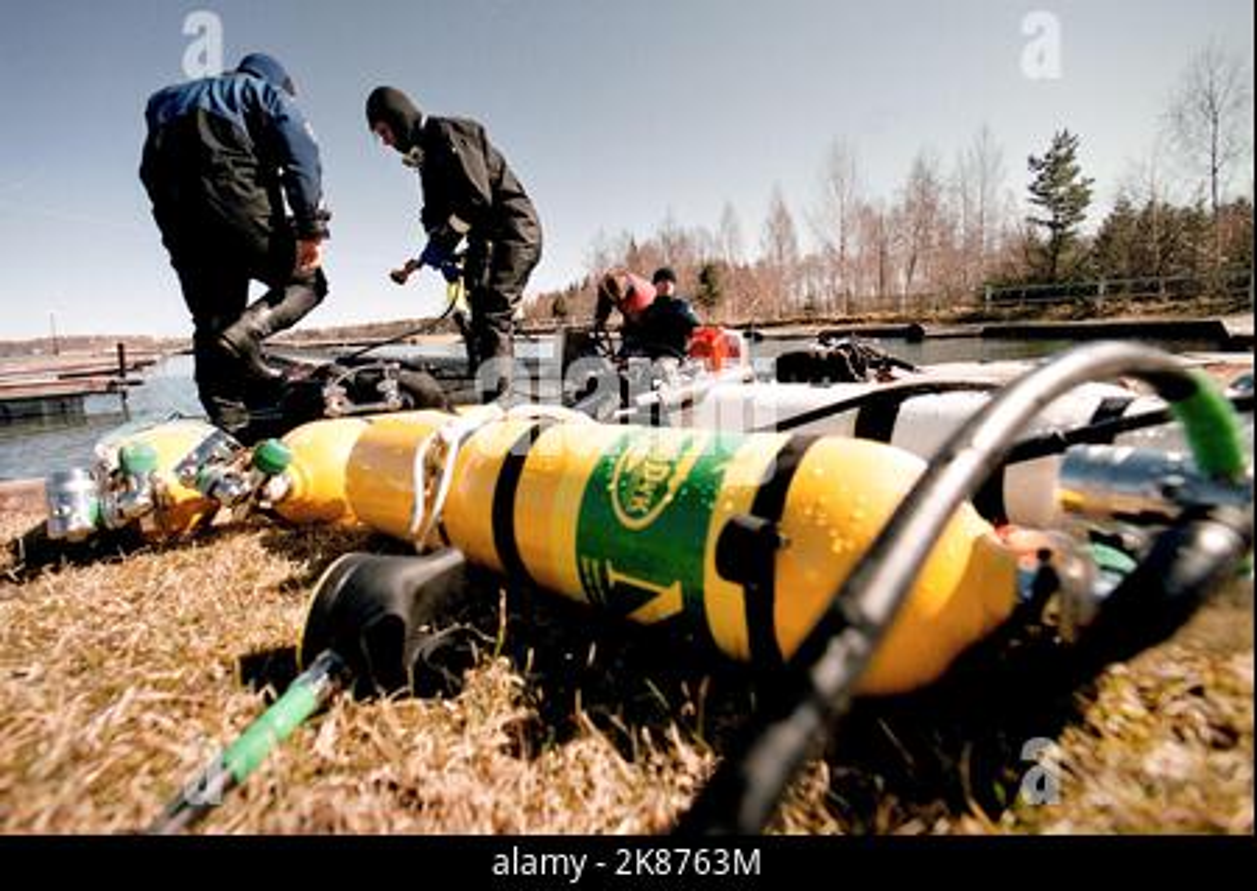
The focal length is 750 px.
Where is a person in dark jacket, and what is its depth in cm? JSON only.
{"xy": [236, 219], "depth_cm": 332.9}
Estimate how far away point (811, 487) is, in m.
1.505
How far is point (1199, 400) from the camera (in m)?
1.245
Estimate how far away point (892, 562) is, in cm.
111.8
